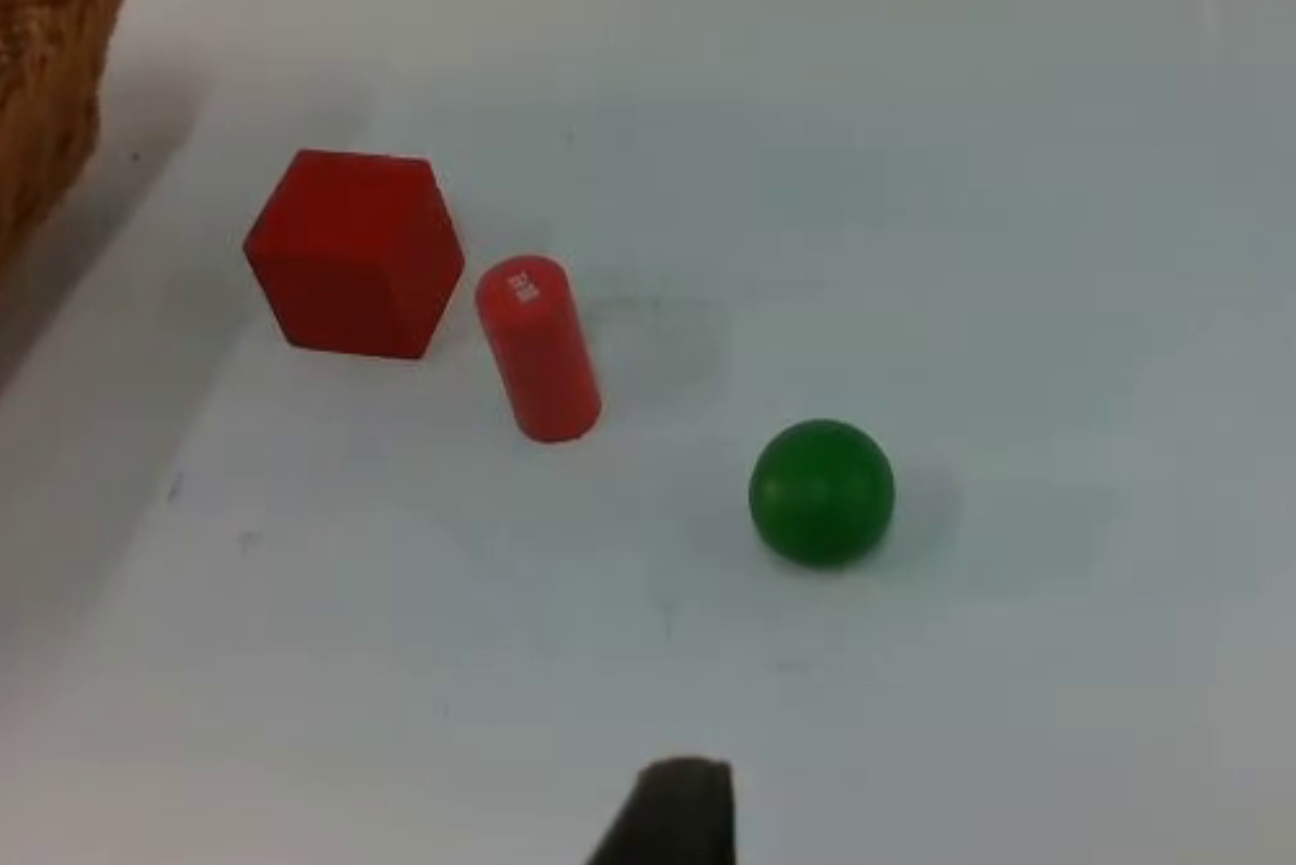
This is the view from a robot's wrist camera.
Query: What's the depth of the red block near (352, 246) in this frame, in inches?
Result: about 20.0 inches
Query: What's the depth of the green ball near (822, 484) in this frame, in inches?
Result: about 17.8 inches
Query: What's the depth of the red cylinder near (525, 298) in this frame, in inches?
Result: about 18.6 inches
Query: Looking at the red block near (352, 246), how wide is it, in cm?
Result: about 7.6 centimeters
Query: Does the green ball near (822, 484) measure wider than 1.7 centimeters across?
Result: yes
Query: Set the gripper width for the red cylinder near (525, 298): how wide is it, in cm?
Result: about 2.7 centimeters
